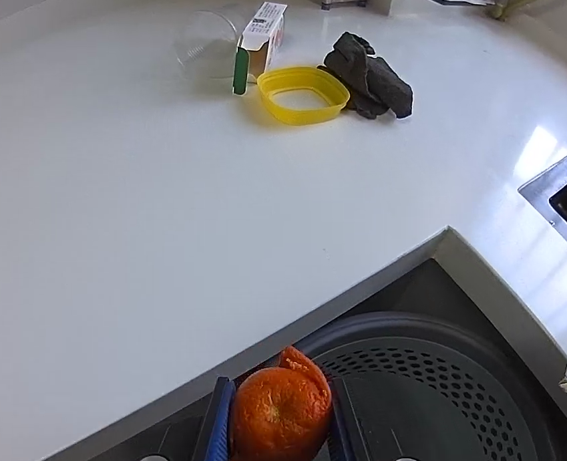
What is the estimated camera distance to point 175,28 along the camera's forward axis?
450 mm

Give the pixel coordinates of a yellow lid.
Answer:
(304, 94)

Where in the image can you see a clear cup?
(207, 44)

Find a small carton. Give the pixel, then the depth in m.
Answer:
[264, 34], 0.331 m

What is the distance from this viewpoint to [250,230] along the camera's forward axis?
253 mm

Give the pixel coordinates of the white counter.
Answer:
(80, 214)

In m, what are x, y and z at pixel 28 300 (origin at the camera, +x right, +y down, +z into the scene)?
(-0.153, 0.037, 0.209)

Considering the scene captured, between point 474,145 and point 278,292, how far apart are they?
240 millimetres

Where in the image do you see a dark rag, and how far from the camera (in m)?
[370,77], 0.334 m

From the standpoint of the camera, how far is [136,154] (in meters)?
0.293

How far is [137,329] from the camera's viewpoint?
8.07 inches

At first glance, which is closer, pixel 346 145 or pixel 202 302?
pixel 202 302

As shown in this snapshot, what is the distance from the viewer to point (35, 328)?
0.650 ft

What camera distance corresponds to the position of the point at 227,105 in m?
0.340

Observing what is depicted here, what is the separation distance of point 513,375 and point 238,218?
0.234 meters

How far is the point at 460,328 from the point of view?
0.288 metres

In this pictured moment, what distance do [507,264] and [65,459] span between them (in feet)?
0.989

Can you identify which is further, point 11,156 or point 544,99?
point 544,99

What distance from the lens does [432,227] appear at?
269 mm

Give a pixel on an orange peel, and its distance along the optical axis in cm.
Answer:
(278,419), 9.9 cm

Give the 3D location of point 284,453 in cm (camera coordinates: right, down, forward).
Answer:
(0.0, 5.9, 9.7)

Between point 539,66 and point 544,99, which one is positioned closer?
point 544,99

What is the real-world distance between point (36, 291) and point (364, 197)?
0.732 feet
